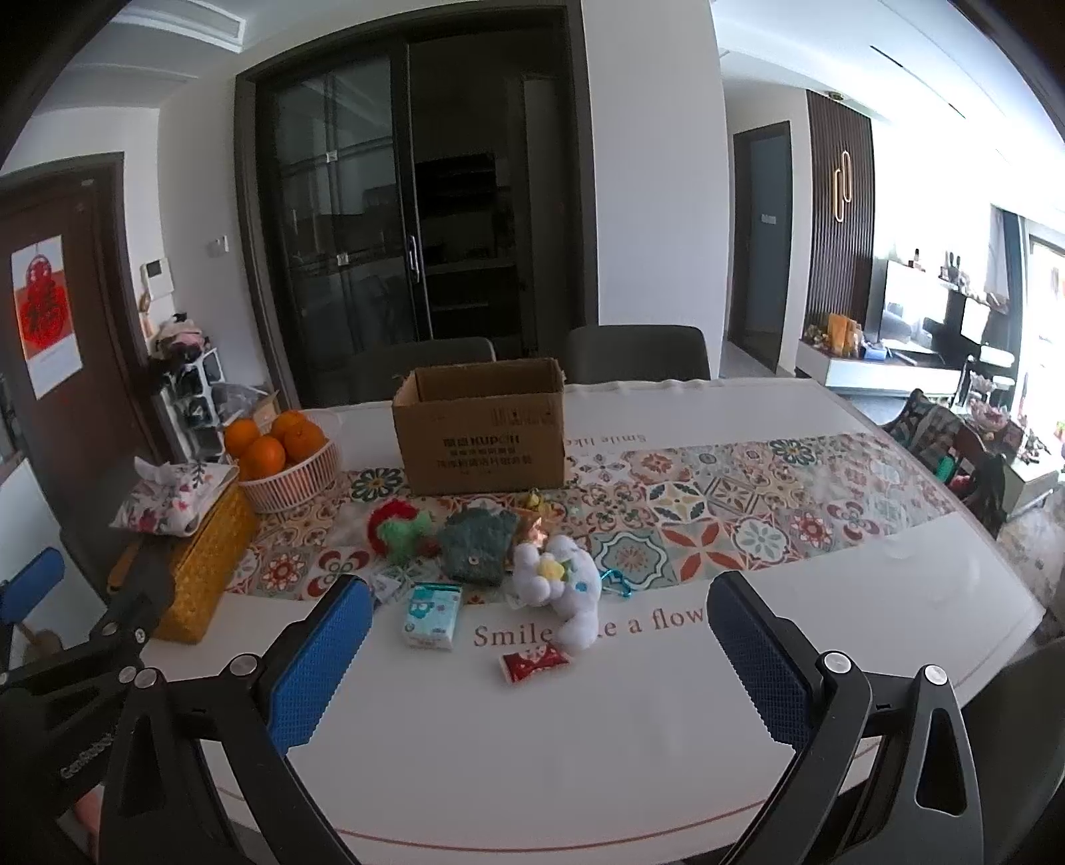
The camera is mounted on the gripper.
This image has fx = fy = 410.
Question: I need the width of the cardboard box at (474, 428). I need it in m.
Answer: About 0.226 metres.

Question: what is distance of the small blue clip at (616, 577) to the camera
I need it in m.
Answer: About 0.451 metres.

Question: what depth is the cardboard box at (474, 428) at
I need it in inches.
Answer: About 21.1 inches.

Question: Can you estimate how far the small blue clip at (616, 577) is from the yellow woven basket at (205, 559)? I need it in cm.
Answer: About 53.2 centimetres.

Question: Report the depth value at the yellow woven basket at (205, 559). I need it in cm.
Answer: About 39.8 centimetres.

